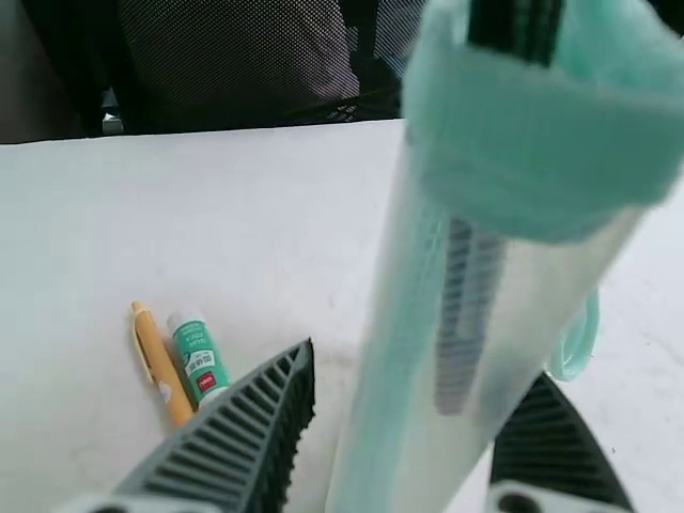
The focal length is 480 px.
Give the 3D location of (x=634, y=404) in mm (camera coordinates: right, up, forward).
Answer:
(153, -76, 255)

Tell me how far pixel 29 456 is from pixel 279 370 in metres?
0.201

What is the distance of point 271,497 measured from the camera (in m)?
0.092

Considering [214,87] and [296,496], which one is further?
[214,87]

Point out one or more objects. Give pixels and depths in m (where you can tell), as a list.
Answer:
- yellow pen (158, 362): 0.268 m
- pouch (502, 258)
- green glue stick (199, 360): 0.260 m

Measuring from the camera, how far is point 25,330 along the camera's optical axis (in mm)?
298

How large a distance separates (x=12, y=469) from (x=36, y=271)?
14.6 centimetres

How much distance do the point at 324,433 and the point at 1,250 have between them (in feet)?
0.913

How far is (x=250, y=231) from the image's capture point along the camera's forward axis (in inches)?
14.19

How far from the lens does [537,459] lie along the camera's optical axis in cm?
8.3

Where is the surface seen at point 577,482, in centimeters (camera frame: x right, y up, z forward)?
(3.7, -3.5, 7.7)

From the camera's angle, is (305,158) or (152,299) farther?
(305,158)

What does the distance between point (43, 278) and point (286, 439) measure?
0.298 meters

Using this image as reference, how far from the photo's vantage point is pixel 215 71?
0.615 m

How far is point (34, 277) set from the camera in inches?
13.07

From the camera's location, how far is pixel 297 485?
22.7 centimetres

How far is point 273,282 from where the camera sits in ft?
1.057

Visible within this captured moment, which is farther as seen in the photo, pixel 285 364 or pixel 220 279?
pixel 220 279
